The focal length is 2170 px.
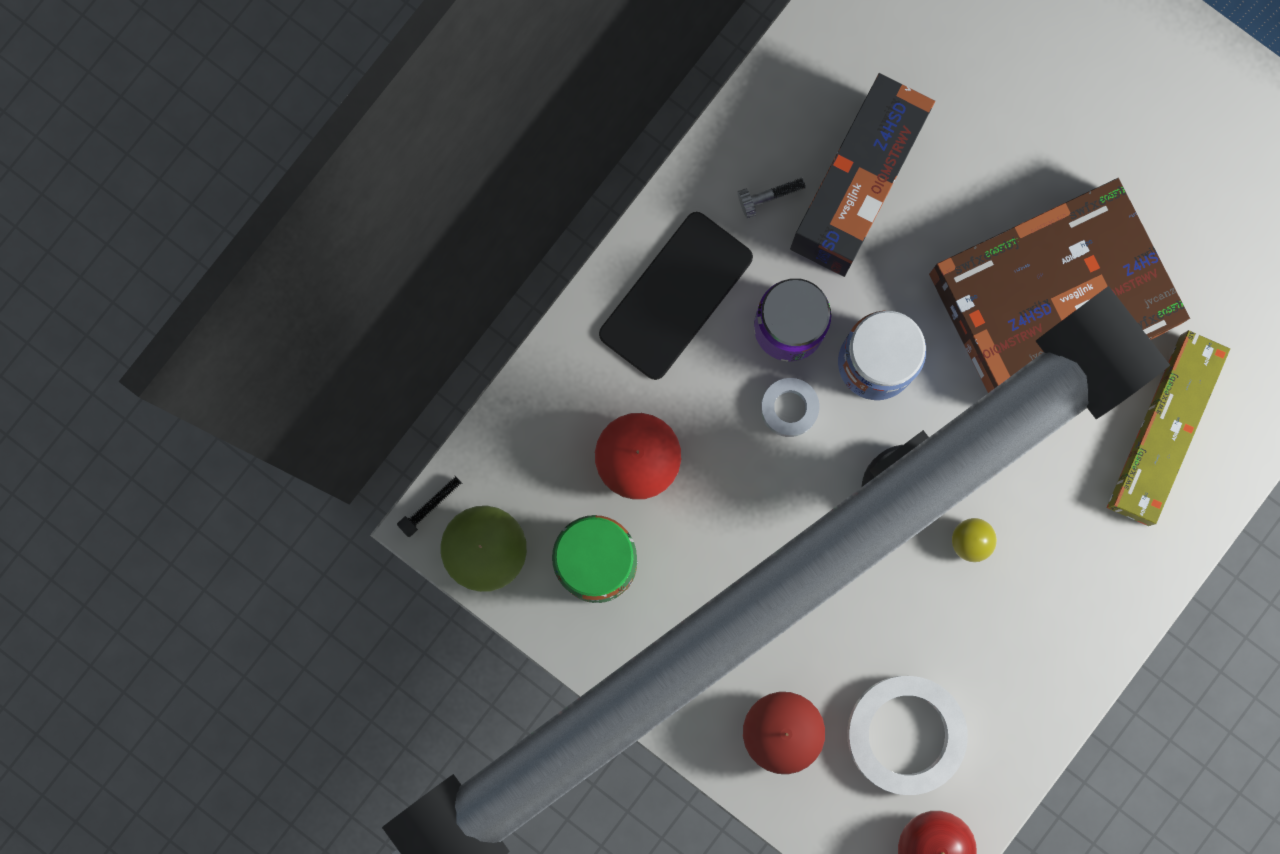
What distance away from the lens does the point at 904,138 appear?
81.35 inches

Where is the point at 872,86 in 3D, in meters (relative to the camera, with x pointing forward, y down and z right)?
(2.072, -0.325, 0.222)

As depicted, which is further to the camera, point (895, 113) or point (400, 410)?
point (400, 410)

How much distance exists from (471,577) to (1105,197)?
70.7 centimetres

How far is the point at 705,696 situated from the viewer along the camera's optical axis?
2.099m

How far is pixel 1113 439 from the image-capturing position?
2.124 metres

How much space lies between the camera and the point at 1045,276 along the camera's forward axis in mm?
2080

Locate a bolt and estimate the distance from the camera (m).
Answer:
[766, 196], 2.129 m

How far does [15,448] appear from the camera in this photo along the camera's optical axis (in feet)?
9.458

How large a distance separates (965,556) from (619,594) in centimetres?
33.4

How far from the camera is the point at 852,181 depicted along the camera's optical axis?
6.765 feet

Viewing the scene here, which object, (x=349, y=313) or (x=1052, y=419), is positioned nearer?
(x=1052, y=419)

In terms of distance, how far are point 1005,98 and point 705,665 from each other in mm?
889

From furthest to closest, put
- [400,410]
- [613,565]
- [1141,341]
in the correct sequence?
[400,410] → [613,565] → [1141,341]

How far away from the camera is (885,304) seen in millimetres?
2138

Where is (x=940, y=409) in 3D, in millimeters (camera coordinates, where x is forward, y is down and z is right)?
(2127, -17, 294)

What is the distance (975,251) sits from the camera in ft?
6.832

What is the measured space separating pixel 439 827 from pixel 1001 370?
0.815 metres

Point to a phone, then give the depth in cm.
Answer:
[675,295], 213.1 cm
